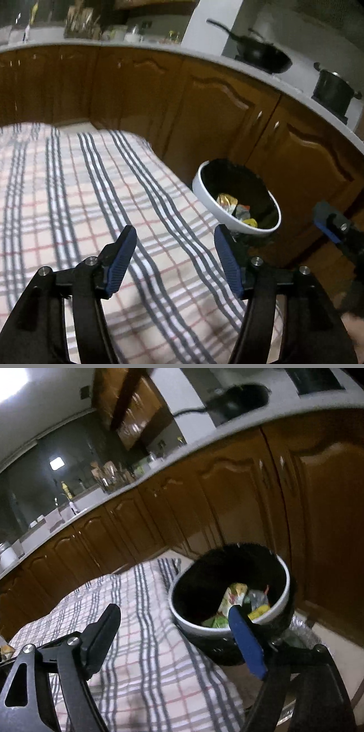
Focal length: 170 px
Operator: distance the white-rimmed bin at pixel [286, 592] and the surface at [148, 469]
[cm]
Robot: It's about 174.4 centimetres.
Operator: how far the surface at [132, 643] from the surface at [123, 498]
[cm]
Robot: That's roughly 146.9 centimetres.
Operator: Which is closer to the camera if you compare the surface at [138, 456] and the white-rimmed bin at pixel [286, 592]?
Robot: Closer: the white-rimmed bin at pixel [286, 592]
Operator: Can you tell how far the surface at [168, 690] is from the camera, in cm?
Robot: The surface at [168, 690] sits about 15.4 centimetres away.
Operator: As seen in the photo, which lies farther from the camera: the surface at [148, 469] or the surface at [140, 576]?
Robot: I think the surface at [148, 469].
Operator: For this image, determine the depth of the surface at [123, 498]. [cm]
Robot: About 149.6 centimetres.
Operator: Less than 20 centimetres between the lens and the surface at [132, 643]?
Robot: no
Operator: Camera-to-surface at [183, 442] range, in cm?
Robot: Its depth is about 135.5 centimetres.
